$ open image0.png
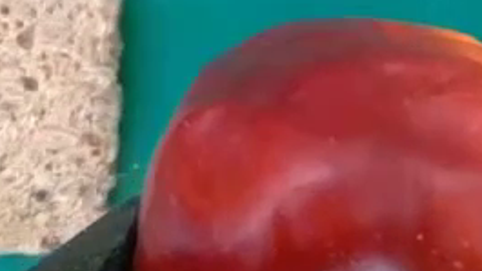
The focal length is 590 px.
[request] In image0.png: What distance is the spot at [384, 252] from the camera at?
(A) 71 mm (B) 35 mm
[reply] (A) 71 mm
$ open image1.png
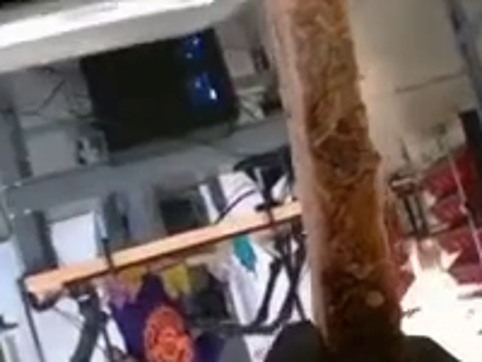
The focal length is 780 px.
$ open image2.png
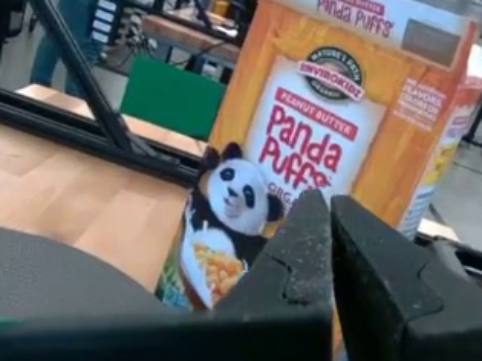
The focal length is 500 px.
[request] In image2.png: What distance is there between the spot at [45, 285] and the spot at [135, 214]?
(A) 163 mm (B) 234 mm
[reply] (A) 163 mm
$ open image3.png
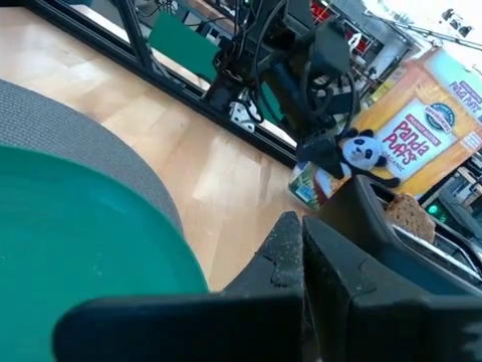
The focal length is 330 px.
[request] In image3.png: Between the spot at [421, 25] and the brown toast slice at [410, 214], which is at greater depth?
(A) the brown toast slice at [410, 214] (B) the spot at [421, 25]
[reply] (B) the spot at [421, 25]
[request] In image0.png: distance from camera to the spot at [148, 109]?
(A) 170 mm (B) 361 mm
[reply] (A) 170 mm
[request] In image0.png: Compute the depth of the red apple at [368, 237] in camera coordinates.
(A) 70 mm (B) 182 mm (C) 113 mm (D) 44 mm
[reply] (A) 70 mm
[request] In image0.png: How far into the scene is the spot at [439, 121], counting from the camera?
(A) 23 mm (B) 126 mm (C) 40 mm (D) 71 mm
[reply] (D) 71 mm
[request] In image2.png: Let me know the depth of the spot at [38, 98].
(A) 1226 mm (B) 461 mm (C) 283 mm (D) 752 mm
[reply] (D) 752 mm
